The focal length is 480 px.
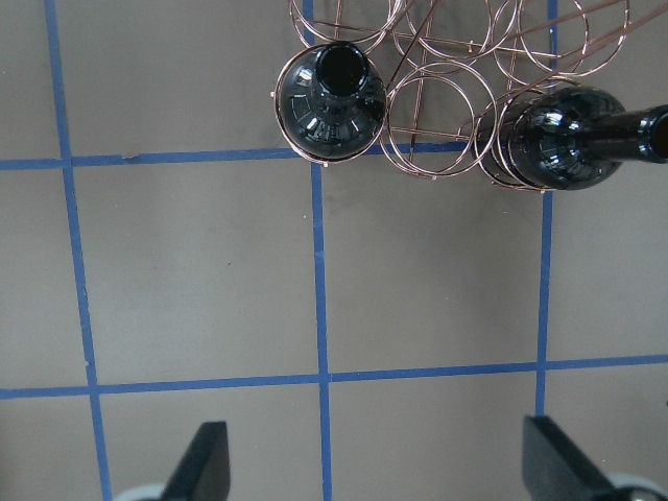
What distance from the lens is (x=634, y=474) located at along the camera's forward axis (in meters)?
0.555

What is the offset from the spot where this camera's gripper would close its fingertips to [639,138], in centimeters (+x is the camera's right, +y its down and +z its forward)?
(14.4, -11.6, 8.9)

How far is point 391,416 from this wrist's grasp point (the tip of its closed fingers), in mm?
396

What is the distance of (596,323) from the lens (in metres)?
0.523

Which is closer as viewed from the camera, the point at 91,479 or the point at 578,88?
the point at 578,88

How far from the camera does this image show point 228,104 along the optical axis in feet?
1.543

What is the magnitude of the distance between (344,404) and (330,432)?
0.037m

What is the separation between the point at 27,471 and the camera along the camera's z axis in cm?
52.5

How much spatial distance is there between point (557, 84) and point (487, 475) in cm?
43.1

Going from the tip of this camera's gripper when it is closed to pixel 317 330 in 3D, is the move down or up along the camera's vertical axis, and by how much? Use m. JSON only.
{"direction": "down", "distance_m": 0.028}

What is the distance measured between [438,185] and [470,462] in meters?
0.315

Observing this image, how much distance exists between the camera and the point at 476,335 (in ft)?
1.706

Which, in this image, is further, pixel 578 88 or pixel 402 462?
pixel 402 462

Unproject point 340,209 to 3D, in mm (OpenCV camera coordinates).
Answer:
(0, -39, 491)

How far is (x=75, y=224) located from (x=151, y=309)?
0.371 feet

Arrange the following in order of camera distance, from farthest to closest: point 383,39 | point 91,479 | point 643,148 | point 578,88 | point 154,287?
point 91,479 → point 154,287 → point 383,39 → point 578,88 → point 643,148

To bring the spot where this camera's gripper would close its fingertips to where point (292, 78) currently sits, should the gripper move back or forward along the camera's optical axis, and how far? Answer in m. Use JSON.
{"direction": "forward", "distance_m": 0.156}

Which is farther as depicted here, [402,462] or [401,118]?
[402,462]

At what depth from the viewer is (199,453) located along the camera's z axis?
0.123 meters

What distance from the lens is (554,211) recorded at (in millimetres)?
501

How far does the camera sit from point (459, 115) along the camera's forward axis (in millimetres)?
481

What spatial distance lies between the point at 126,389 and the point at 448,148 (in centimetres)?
42.1

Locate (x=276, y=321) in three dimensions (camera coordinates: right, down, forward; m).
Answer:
(-0.068, 0.079, 0.508)

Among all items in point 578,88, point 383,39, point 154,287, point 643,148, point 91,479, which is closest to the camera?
point 643,148

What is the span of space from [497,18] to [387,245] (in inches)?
9.53

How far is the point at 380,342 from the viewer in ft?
1.696

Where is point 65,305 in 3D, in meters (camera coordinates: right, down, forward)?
(-0.283, 0.060, 0.496)
